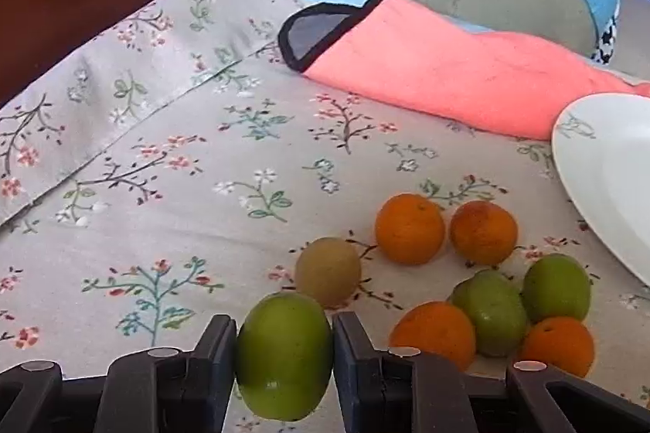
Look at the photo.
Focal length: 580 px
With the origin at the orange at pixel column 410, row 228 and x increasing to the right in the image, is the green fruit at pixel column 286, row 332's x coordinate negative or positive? Negative.
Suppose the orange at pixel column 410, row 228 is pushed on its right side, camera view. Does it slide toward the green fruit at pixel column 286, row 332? Yes.
